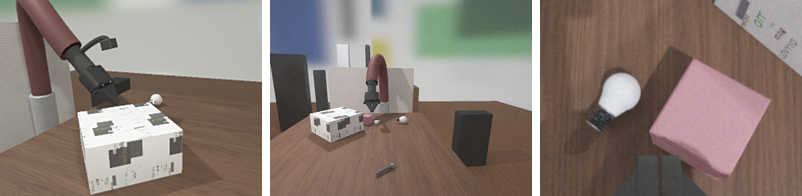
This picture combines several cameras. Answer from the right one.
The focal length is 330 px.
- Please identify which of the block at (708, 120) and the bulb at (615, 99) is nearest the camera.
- Of the two, the block at (708, 120) and the bulb at (615, 99), the one nearest the camera is the block.
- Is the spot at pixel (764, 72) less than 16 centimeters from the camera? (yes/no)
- No
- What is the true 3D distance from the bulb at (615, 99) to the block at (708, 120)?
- The block at (708, 120) lies at a distance from the bulb at (615, 99) of about 5.4 centimeters.
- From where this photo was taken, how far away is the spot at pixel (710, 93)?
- The picture puts the spot at pixel (710, 93) at a depth of 15.5 centimeters.
